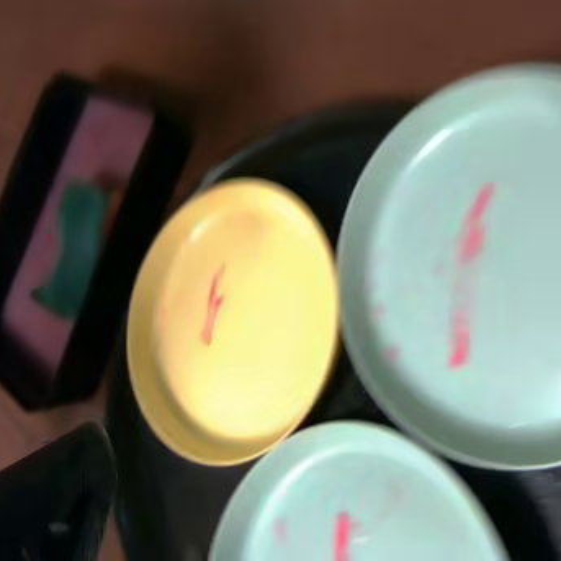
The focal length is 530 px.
Still short of the tray at pixel x=555, y=509 after the jaws advance 200 mm straight ahead? Return JSON. -> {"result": false}
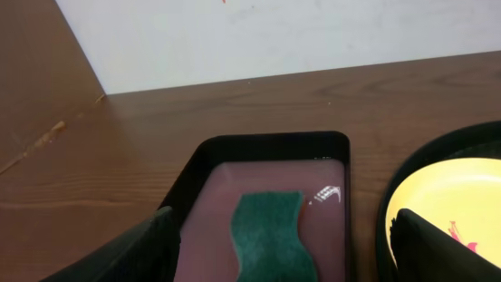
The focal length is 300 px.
Still short of the green sponge after the jaws advance 60 mm straight ahead? Return JSON. -> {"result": true}
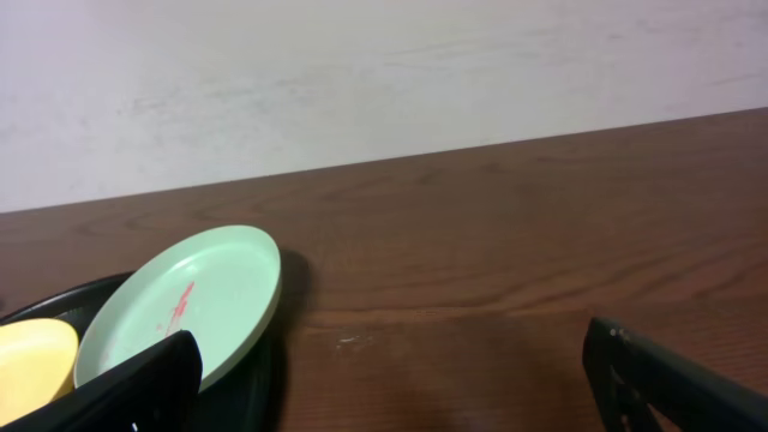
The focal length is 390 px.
Still short of the plate at pixel x=204, y=289 after the jaws advance 300 mm straight ahead? Return JSON. -> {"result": false}
